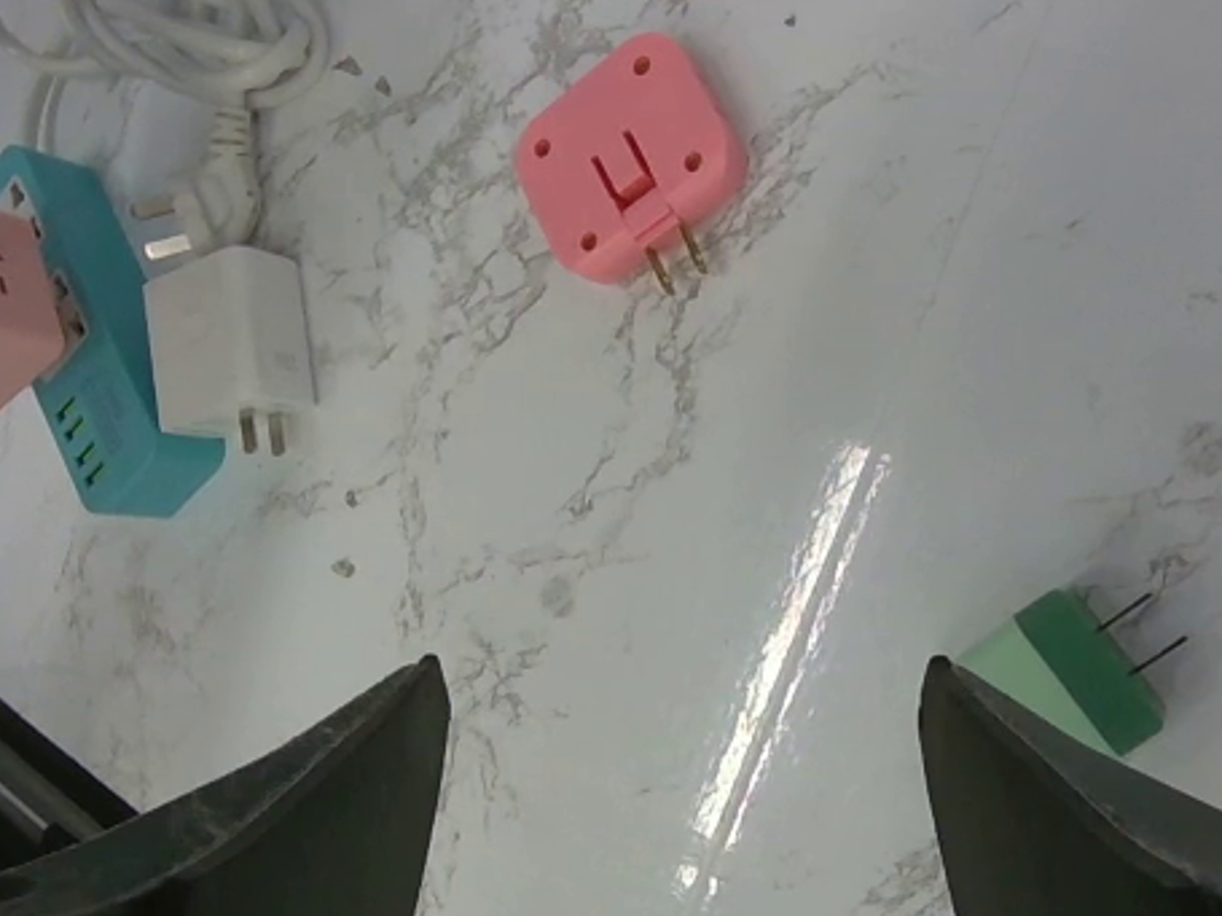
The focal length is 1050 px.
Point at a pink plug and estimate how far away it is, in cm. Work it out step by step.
Position in the image: (627, 159)
Edge pixels: (541, 230), (726, 120)
Apparent size = √((726 − 541)² + (230 − 120)²) = 215 px
Physical size ≈ 6.6 cm
Distance = focal length × physical size ÷ apparent size = 1050 × 6.6 ÷ 215 = 32.2 cm
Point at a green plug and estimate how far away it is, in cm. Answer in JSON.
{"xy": [1075, 664], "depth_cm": 24.7}
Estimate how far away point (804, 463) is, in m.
0.30
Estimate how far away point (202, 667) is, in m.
0.41
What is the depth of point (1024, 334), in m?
0.28
